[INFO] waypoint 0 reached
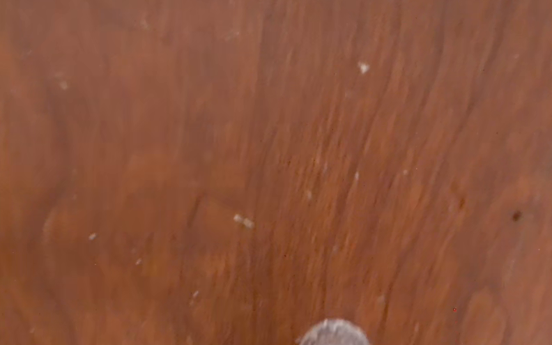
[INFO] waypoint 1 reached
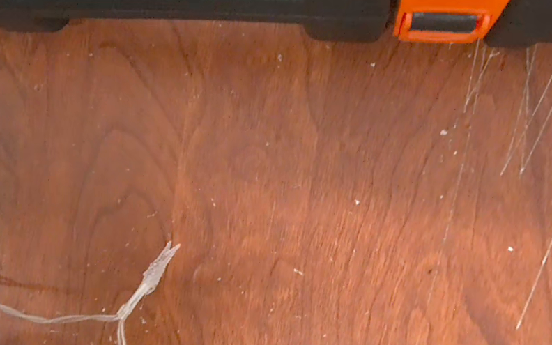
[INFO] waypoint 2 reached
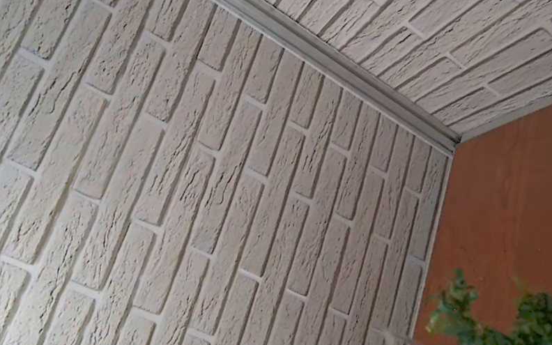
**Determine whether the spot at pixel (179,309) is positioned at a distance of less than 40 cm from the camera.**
no

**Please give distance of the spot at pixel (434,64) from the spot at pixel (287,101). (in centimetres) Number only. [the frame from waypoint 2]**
26

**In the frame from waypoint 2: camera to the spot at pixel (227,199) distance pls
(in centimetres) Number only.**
80

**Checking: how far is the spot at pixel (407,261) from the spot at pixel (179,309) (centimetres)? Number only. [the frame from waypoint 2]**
45

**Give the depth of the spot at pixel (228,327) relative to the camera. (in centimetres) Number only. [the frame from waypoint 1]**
21

